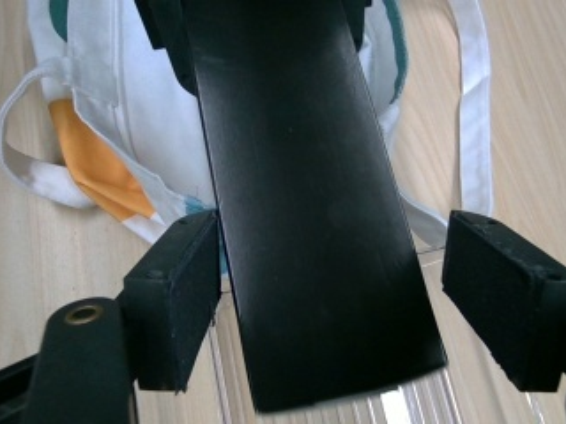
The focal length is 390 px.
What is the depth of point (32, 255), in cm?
23.6
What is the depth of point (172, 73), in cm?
26.0
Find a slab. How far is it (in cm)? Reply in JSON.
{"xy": [306, 177], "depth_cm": 10.2}
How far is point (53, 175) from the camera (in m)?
0.231
